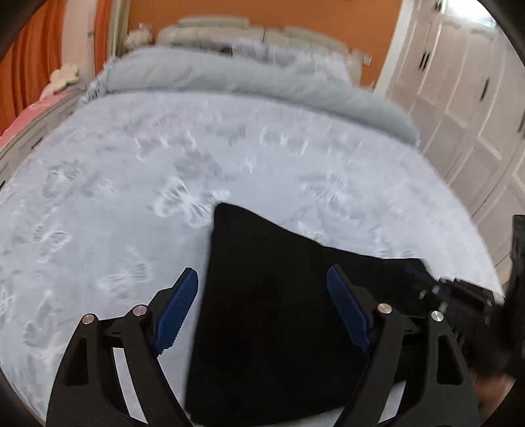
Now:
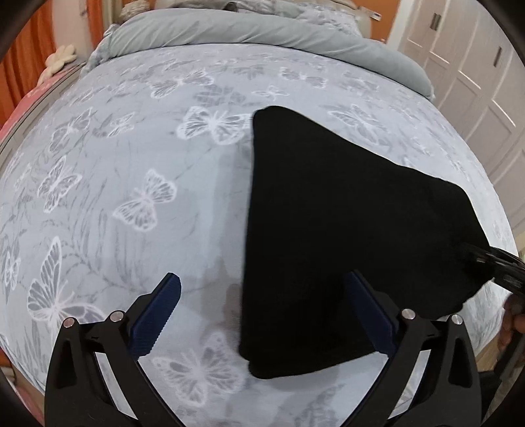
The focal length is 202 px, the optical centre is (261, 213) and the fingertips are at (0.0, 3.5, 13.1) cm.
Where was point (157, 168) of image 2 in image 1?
[135, 245]
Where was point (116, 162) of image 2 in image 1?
[101, 230]
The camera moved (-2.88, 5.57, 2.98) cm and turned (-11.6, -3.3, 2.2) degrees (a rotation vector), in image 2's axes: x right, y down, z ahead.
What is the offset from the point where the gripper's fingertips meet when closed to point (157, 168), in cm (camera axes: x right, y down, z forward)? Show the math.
In image 1: (135, 245)
Lens distortion: too large to triangulate
Depth: about 21.6 cm
Right of the camera: about -12.5 cm
Down from the camera: about -5.5 cm
From the fingertips = (right, down, depth) - fingertips = (-12.5, -5.5, 21.6) - (0.0, 3.5, 13.1) = (-12.5, -9.0, 8.5) cm
Between the fingers? no
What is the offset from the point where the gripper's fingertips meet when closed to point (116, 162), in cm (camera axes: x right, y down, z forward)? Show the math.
In image 1: (101, 230)
Lens distortion: too large to triangulate
Depth: about 21.6 cm
Right of the camera: about -19.6 cm
Down from the camera: about -6.9 cm
From the fingertips = (right, down, depth) - fingertips = (-19.6, -6.9, 21.6) - (0.0, 3.5, 13.1) = (-19.6, -10.4, 8.5) cm
Between the fingers? no
